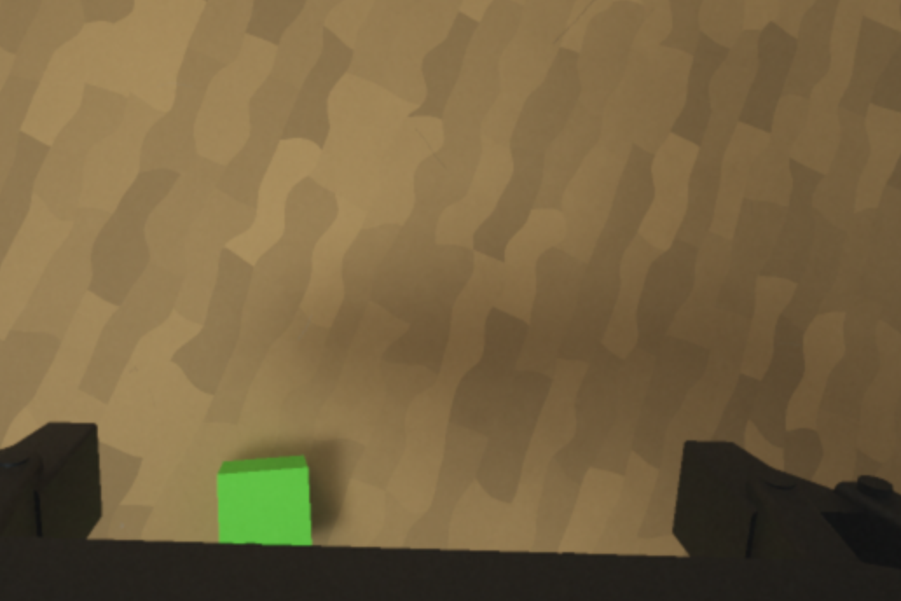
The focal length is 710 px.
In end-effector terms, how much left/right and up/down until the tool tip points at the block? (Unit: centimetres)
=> 3.7 cm to the left, then 5.3 cm down
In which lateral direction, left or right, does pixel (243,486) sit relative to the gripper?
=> left
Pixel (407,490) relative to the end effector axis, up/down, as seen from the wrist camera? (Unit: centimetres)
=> 6.7 cm down
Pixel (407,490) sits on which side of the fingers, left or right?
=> right
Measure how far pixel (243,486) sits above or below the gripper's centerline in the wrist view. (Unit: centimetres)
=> 4.8 cm down
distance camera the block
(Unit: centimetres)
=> 22.4 cm
